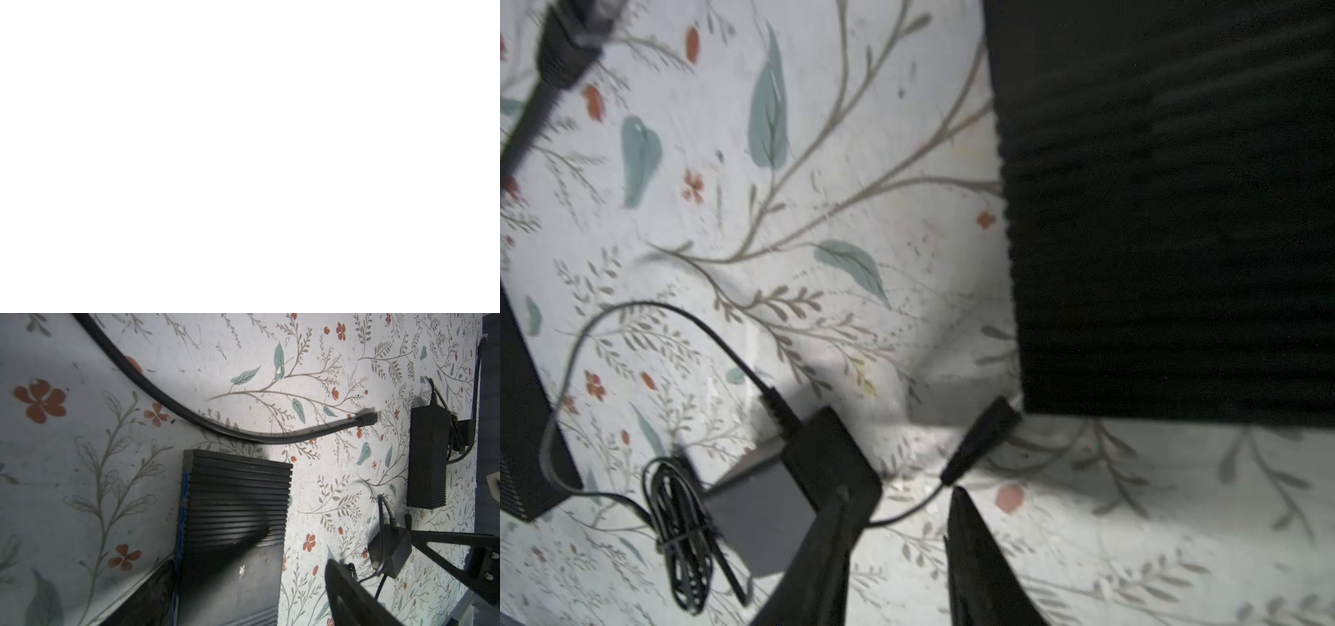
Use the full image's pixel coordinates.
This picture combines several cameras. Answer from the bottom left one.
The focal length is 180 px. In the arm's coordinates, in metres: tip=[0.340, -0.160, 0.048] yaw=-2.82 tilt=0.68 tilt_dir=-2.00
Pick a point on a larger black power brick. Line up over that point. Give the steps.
Larger black power brick: pixel (428, 456)
Where the gripper would land: (240, 563)
Gap right in the picture ≈ 0.299 m
Gap up in the picture ≈ 0.069 m
Picture right, in the arm's axes = (cos(yaw), sin(yaw)) = (cos(-2.82), sin(-2.82)) = (-0.949, -0.316)
Picture up, in the arm's axes = (-sin(yaw), cos(yaw)) = (0.316, -0.949)
Move = gap right · picture right + gap up · picture up = 0.299 · (-0.949, -0.316) + 0.069 · (0.316, -0.949) = (-0.262, -0.160) m
Goal = tip + move = (0.340, -0.160) + (-0.262, -0.160) = (0.078, -0.320) m
Length of the move = √((-0.262)² + (-0.160)²) = 0.307 m
Lined up already (within 0.02 m)? 0.307 ≥ 0.02, so no
